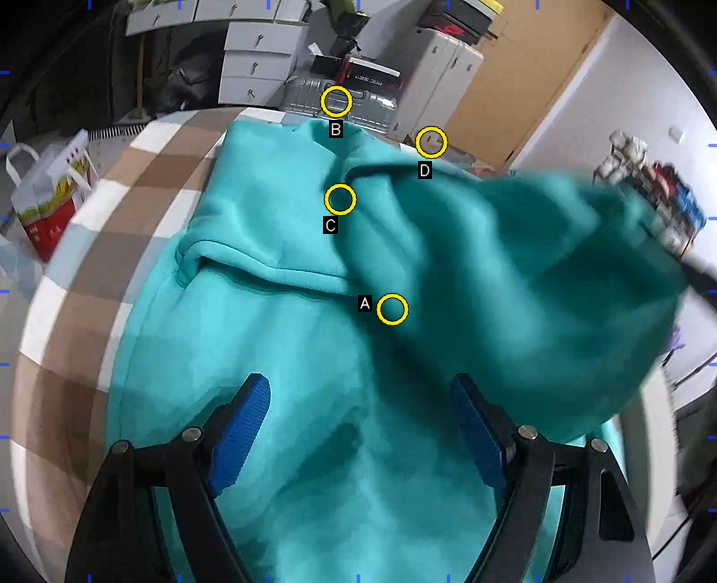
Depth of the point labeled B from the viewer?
77.3 centimetres.
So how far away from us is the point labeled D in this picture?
110.5 centimetres.
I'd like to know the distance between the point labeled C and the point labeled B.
86.1 centimetres.
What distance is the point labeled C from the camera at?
19.0 centimetres.
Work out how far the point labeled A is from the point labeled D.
126.3 centimetres.
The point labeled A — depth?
15.0 centimetres.
